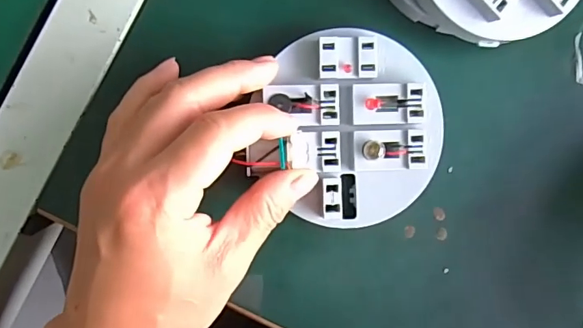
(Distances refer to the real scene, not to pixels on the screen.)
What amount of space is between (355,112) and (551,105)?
12.0 centimetres

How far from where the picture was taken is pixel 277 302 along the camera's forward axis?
264 mm

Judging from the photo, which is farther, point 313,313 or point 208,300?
point 313,313

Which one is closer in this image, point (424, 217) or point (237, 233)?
point (237, 233)

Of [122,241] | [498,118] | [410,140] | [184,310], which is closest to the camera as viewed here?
[122,241]

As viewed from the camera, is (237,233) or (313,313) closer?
(237,233)

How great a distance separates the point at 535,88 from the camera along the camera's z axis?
27.3 cm

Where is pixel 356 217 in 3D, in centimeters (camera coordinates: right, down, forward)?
(3.5, 2.9, 25.5)

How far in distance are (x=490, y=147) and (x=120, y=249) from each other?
0.205 m

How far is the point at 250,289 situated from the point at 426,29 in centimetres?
17.5

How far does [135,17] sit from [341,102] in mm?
122

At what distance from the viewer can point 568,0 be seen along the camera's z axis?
0.237 metres

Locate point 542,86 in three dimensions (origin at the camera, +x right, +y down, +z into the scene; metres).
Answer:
(0.144, -0.045, 0.273)

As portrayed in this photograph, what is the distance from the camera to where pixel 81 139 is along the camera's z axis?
0.845ft

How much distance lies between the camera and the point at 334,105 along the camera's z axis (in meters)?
0.243

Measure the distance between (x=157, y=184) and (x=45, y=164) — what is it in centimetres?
10.3

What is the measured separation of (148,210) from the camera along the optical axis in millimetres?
187

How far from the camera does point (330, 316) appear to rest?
0.872ft

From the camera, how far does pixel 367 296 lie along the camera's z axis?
0.268 metres

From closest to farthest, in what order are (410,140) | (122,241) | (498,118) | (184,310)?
(122,241) → (184,310) → (410,140) → (498,118)

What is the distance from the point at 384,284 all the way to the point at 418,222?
1.58 inches

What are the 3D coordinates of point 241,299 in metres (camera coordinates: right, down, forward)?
(-0.028, 0.075, 0.261)

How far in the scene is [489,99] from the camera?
27.2 centimetres
